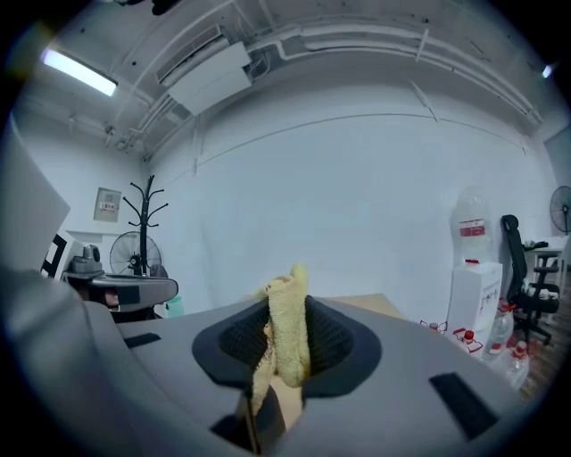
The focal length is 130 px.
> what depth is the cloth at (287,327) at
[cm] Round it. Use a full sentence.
Along the camera's viewing axis, the cloth at (287,327) is 9 cm out.
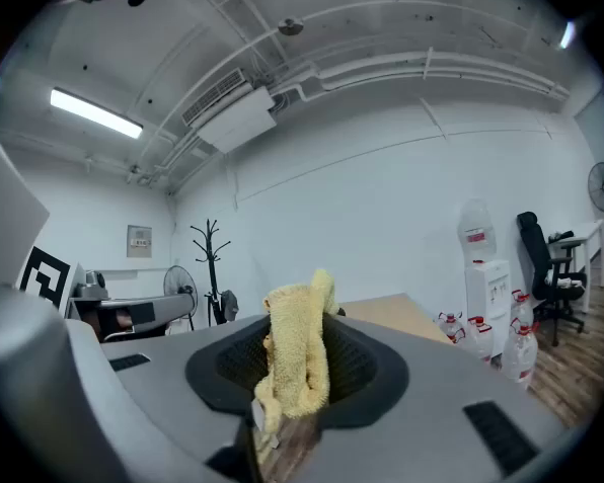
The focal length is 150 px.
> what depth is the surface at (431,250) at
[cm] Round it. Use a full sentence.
Along the camera's viewing axis, the surface at (431,250) is 123 cm out.
